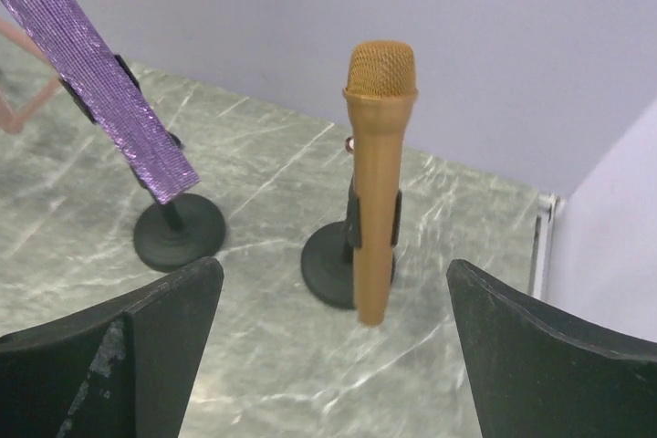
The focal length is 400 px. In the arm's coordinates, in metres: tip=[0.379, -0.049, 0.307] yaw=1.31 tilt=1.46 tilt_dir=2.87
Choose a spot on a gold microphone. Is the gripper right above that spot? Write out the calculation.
Gold microphone: pixel (379, 93)
Where the gripper would land: (316, 402)
Gap right in the image ≈ 0.026 m
Gap up in the image ≈ 0.134 m
Image right, in the arm's axes = (cos(yaw), sin(yaw)) = (cos(1.31), sin(1.31)) = (0.258, 0.966)
Image up, in the arm's axes = (-sin(yaw), cos(yaw)) = (-0.966, 0.258)
Move = gap right × image right + gap up × image up = 0.026 × (0.258, 0.966) + 0.134 × (-0.966, 0.258) = (-0.123, 0.060) m
Goal = tip + move = (0.379, -0.049) + (-0.123, 0.060) = (0.256, 0.011) m
Distance to move = √((-0.123)² + 0.060²) = 0.137 m
Lined up (within 0.02 m)? 0.137 ≥ 0.02, so no
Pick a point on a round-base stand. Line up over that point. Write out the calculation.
Round-base stand: pixel (328, 253)
Where the gripper would land: (316, 402)
Gap right in the image ≈ 0.005 m
Gap up in the image ≈ 0.164 m
Image right, in the arm's axes = (cos(yaw), sin(yaw)) = (cos(1.31), sin(1.31)) = (0.258, 0.966)
Image up, in the arm's axes = (-sin(yaw), cos(yaw)) = (-0.966, 0.258)
Move = gap right × image right + gap up × image up = 0.005 × (0.258, 0.966) + 0.164 × (-0.966, 0.258) = (-0.157, 0.047) m
Goal = tip + move = (0.379, -0.049) + (-0.157, 0.047) = (0.222, -0.002) m
Distance to move = √((-0.157)² + 0.047²) = 0.164 m
Lined up already (within 0.02 m)? 0.164 ≥ 0.02, so no
